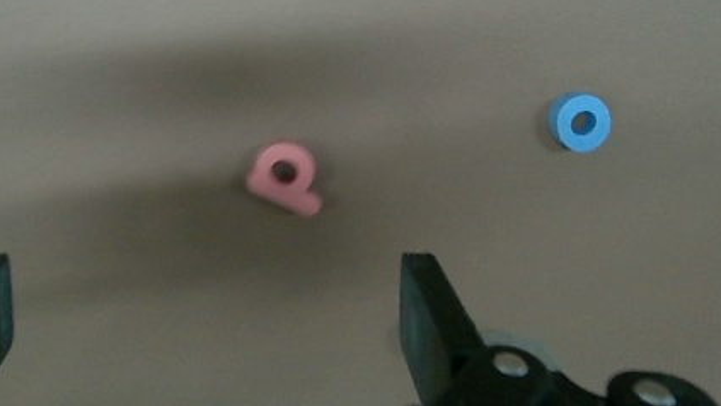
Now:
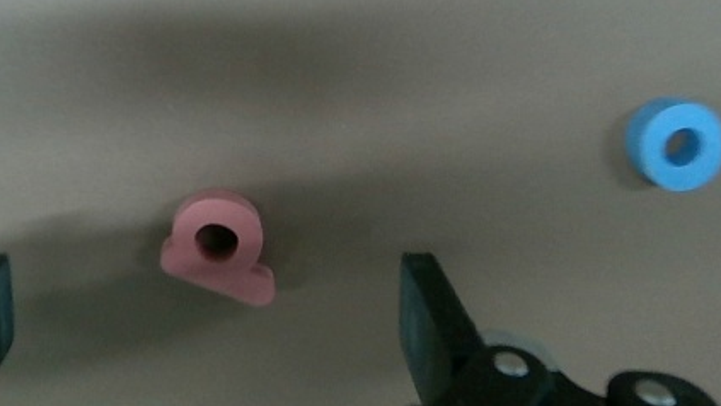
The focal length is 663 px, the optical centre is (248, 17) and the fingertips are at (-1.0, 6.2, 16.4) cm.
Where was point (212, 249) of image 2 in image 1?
[282, 176]
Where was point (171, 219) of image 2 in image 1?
[255, 157]
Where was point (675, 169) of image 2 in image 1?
[580, 138]
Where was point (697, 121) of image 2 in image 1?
[592, 106]
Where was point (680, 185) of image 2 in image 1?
[584, 147]
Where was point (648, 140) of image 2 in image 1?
[561, 120]
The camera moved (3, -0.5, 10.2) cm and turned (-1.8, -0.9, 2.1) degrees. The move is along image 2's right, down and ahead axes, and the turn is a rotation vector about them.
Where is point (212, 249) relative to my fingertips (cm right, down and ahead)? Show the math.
Same point in image 1: (282, 176)
Lens distortion: small
Without the rotation = (282, 176) rotated by (1.8, 0.9, -2.1) degrees = (298, 153)
Disparity in y = 153 - 249 = -96 px
Pixels from centre = 153 - 17 = 136 px
Depth = (focal length * move down - pixels from centre * move ahead) / disparity = (663 * (-0.5) - 136 * 10.2) / (-96) = (-331.5 - 1387.2) / (-96) = -1718.7 / (-96) = 17.9 cm
Right of the camera = (x - centre x) * depth / focal length = (212 - 248) * 17.9 / 663 = -1.0 cm
Down from the camera = (y - centre y) * depth / focal length = (249 - 17) * 17.9 / 663 = 6.3 cm
Offset = (right, down, depth) - fingertips = (-1.0, 6.3, 17.9) - (-1.0, 6.2, 16.4) = (0.0, 0.1, 1.5) cm
Is that point where the fingertips would close? maybe
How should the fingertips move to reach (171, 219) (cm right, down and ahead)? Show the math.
Same point in image 1: (255, 157)
Lens distortion: small
Without the rotation = (255, 157) rotated by (1.8, 0.9, -2.1) degrees = (270, 135)
Disparity in x = 270 - 171 = 99 px
Pixels from centre = 270 - 248 = 22 px
Depth = (focal length * move right - pixels from centre * move ahead) / disparity = (663 * 3 - 22 * 10.2) / 99 = (1989 - 224.4) / 99 = 1764.6 / 99 = 17.8 cm
Right of the camera = (x - centre x) * depth / focal length = (171 - 248) * 17.8 / 663 = -2.1 cm
Down from the camera = (y - centre y) * depth / focal length = (219 - 17) * 17.8 / 663 = 5.4 cm
Offset = (right, down, depth) - fingertips = (-2.1, 5.4, 17.8) - (-1.0, 6.2, 16.4) = (-1.1, -0.8, 1.4) cm
Is that point where the fingertips would close? no
